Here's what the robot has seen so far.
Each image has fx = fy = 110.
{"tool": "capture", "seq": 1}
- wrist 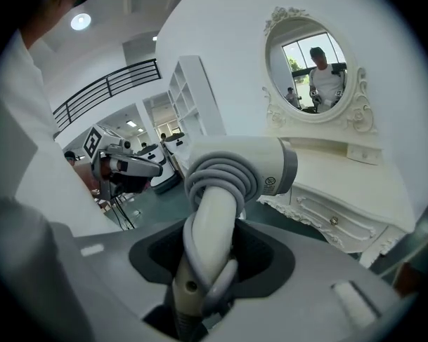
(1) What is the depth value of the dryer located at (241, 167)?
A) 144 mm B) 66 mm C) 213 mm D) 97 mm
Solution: D
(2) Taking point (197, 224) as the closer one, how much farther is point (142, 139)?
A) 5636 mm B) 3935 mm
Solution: B
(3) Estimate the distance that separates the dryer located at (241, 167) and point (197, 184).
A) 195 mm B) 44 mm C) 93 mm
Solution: B
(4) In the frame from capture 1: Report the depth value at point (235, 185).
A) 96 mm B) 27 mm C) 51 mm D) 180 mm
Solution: A
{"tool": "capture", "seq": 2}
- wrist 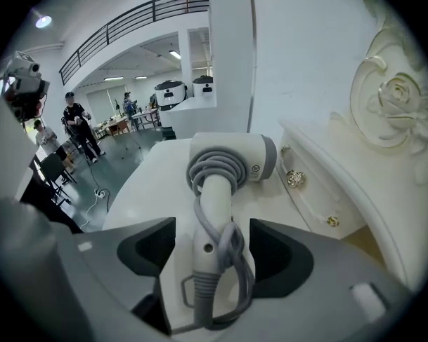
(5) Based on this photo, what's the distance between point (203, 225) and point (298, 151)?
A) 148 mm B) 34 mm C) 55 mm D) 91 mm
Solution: A
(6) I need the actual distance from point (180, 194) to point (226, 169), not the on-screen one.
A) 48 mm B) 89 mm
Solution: B
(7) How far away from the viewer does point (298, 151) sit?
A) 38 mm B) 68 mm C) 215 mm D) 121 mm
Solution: D
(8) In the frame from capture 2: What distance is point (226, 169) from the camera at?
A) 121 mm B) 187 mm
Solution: A
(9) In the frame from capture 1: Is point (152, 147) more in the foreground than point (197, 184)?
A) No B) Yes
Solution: A
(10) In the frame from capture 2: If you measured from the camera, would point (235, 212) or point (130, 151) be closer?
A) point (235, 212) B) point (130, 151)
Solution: A
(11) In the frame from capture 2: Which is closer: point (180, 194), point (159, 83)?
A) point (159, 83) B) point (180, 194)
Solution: B
